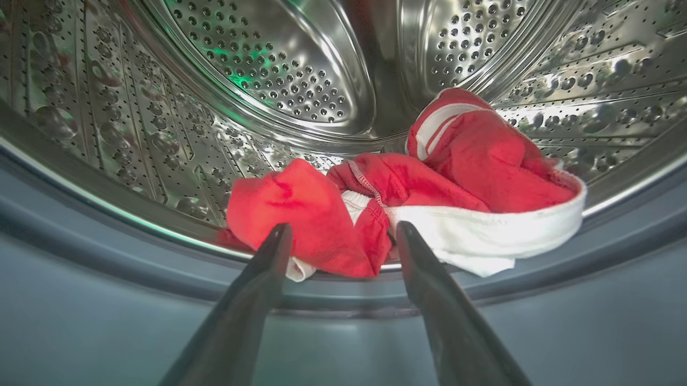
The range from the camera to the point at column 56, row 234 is 12 cm.
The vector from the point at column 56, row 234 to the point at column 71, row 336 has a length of 5 cm.
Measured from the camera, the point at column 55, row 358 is 10 cm away.
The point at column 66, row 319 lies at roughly 11 cm from the camera.
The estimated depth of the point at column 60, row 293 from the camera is 11 cm.
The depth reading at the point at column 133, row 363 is 11 cm.
